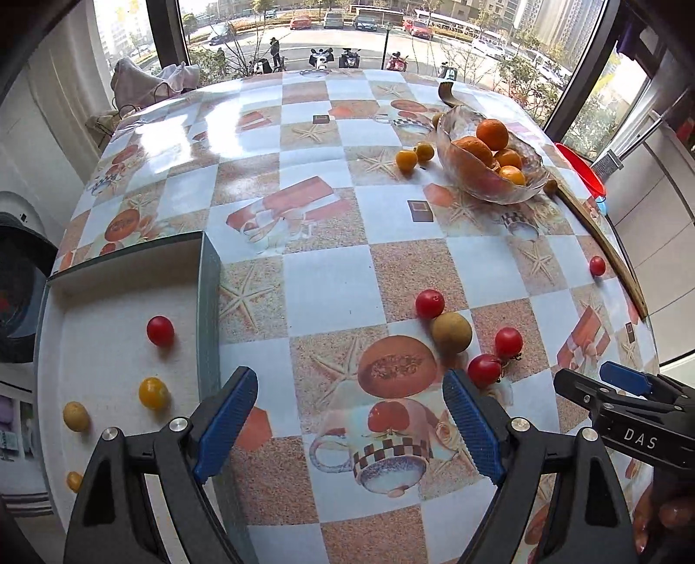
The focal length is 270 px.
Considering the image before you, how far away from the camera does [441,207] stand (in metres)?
0.23

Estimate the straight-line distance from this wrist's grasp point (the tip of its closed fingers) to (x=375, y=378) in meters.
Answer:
0.04

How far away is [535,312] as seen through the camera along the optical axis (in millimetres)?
191

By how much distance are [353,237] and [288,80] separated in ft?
1.08

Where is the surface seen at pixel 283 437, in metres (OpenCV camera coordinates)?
(-0.041, 0.087, 0.146)

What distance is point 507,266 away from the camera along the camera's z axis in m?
0.21

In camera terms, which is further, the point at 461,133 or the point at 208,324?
the point at 461,133

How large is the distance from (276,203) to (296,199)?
0.71 inches

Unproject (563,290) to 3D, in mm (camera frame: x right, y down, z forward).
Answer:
(208, -6, 202)

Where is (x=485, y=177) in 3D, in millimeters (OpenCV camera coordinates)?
(116, -103, 193)

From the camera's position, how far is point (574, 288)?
0.20 meters

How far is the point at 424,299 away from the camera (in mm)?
171

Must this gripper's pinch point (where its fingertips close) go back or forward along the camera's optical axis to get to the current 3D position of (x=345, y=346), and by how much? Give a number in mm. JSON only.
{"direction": "forward", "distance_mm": 41}

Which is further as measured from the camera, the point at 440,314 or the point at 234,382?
the point at 440,314

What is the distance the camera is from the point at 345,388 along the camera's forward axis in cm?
16.1

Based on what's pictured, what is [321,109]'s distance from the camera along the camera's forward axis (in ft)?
0.93

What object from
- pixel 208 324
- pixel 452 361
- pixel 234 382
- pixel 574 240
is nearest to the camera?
pixel 234 382

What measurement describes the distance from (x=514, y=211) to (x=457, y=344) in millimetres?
180

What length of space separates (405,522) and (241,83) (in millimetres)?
569

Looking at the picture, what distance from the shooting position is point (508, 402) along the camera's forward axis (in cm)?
16.1

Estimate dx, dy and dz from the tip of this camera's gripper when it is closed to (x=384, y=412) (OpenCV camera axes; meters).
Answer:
(0.022, 0.038, 0.026)

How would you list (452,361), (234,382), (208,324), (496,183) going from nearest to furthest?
(234,382), (208,324), (452,361), (496,183)

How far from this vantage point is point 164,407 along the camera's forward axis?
0.14 m

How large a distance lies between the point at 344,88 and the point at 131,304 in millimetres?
387

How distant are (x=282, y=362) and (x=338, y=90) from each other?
1.226 ft

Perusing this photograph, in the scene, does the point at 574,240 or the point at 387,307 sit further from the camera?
the point at 574,240

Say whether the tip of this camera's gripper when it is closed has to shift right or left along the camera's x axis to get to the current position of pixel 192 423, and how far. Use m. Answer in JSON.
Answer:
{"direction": "left", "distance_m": 0.051}
